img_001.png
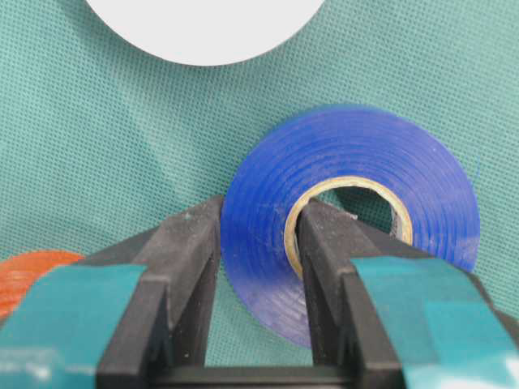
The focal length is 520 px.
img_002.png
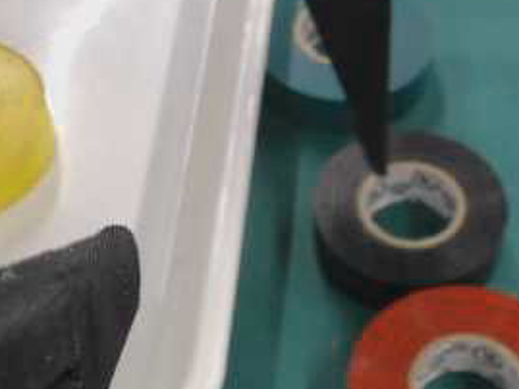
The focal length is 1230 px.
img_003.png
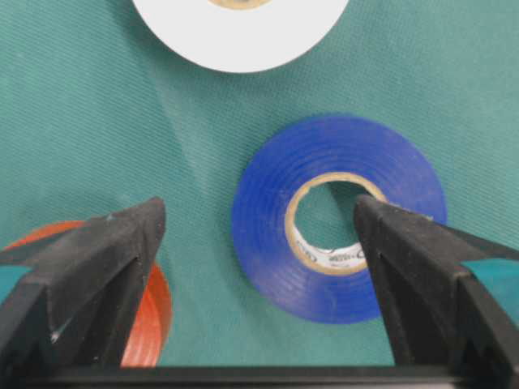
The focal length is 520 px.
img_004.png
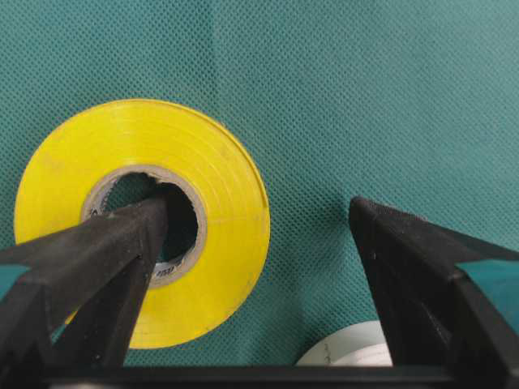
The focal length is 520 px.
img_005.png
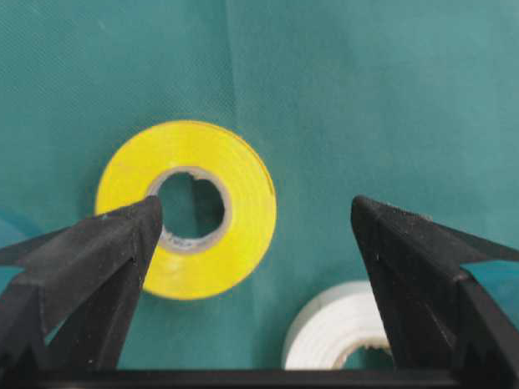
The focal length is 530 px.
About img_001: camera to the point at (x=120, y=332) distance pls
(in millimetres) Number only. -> 82
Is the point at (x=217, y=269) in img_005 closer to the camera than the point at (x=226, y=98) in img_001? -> No
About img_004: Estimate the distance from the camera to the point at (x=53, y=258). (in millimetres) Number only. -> 107
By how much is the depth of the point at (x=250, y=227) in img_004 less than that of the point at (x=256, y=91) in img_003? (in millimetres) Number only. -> 38
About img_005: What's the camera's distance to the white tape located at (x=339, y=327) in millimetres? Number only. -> 231
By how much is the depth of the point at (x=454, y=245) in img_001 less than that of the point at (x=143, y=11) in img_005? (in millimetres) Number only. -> 90
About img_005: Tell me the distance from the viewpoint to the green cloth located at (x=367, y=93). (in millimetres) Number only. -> 243
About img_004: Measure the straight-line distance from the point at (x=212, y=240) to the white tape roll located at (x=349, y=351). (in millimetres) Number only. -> 55
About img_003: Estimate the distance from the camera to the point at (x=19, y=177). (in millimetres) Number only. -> 201
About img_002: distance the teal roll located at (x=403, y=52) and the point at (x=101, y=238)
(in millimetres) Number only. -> 317
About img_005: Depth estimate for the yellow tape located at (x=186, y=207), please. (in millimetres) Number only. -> 242
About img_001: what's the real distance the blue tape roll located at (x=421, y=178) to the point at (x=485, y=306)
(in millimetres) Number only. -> 59
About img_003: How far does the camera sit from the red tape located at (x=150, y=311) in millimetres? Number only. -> 189
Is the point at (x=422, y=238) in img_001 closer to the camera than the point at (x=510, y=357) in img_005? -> No
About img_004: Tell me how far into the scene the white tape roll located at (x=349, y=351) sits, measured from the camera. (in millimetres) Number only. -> 160
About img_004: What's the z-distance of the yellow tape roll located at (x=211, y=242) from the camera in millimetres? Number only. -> 152
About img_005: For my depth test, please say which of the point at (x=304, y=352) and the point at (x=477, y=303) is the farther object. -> point at (x=304, y=352)
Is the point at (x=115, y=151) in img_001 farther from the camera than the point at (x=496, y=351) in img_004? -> Yes
